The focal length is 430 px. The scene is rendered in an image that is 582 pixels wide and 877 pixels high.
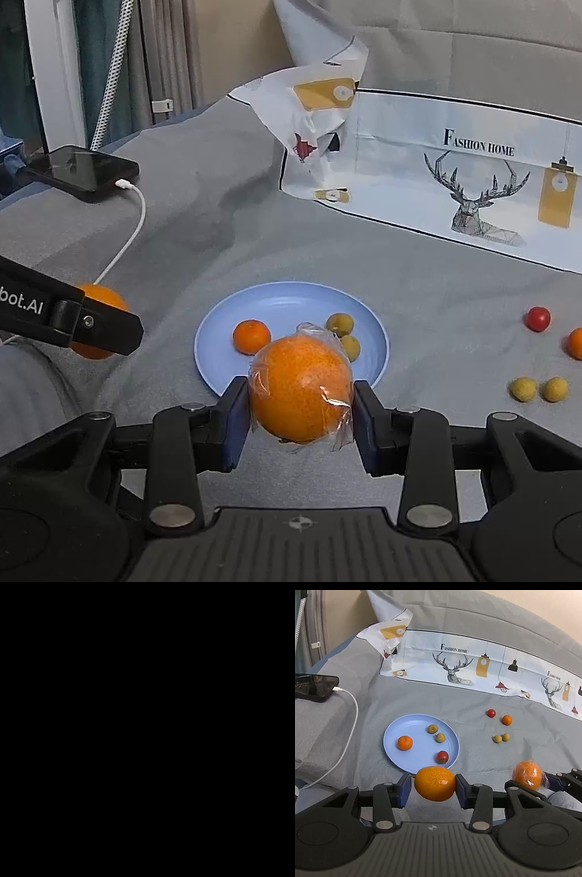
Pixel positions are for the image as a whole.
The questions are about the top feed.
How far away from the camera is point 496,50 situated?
0.58 metres

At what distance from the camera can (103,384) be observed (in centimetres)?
40.4

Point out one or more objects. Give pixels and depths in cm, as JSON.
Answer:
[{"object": "plastic-wrapped orange", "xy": [301, 389], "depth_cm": 12.0}]

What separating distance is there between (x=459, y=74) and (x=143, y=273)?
1.895 feet

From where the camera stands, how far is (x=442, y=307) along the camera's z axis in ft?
1.64

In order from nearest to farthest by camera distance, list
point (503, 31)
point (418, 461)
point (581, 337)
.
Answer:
1. point (418, 461)
2. point (581, 337)
3. point (503, 31)

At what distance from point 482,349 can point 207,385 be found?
29.0 cm

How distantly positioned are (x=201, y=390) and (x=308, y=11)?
679 millimetres

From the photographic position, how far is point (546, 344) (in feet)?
1.44

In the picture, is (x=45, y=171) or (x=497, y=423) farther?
(x=45, y=171)

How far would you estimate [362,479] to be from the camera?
0.33 metres

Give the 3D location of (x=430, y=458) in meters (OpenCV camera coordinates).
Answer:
(0.026, 0.031, 0.074)

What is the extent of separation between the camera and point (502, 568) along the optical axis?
43 millimetres

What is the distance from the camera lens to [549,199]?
2.062ft

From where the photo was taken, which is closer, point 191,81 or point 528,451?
point 528,451

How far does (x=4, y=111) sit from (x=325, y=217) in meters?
1.94

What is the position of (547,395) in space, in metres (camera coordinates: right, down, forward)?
(0.256, 0.105, 0.375)

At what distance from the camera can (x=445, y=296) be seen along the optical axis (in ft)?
1.70
